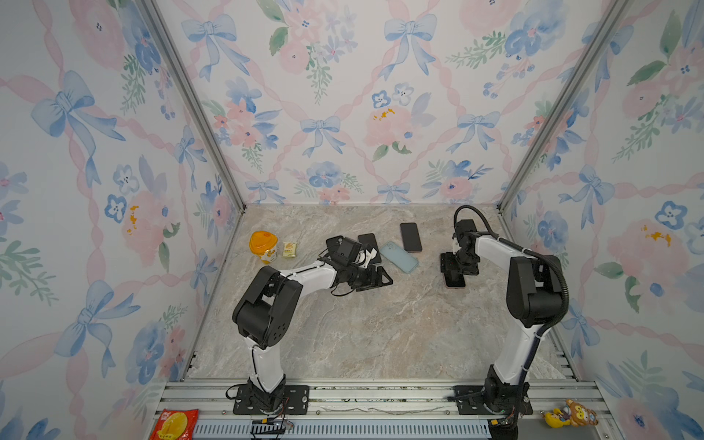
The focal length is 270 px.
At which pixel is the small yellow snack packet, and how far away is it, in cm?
(289, 249), 106.4 cm
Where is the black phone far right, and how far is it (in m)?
(411, 242), 1.097 m
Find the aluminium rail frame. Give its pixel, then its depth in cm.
(390, 409), 74.5 cm
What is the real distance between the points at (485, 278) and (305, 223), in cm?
74.2
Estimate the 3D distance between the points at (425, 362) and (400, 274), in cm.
30.7
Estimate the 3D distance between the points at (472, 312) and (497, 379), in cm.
27.7
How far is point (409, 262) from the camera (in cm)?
105.2
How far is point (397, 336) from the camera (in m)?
0.87
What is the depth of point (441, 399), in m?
0.77
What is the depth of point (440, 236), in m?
1.13
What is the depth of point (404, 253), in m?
1.07
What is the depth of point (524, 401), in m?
0.76
